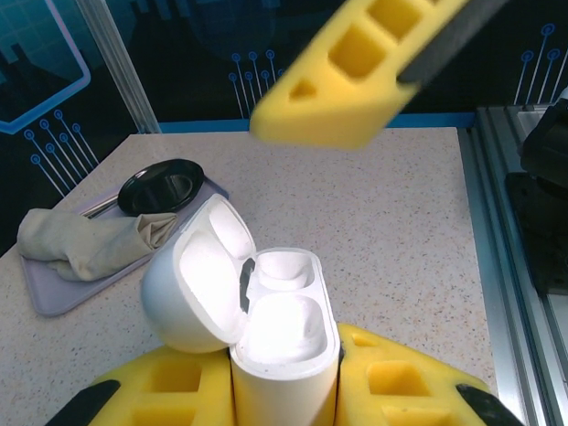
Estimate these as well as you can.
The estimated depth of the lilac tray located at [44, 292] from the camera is 19.2 in.
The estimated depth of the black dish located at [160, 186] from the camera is 24.5 in.
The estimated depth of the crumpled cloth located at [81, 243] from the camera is 20.1 in.
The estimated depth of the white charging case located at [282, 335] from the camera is 2.7 in.
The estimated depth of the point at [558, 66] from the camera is 22.9 in.
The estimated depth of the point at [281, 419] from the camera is 2.4 in.
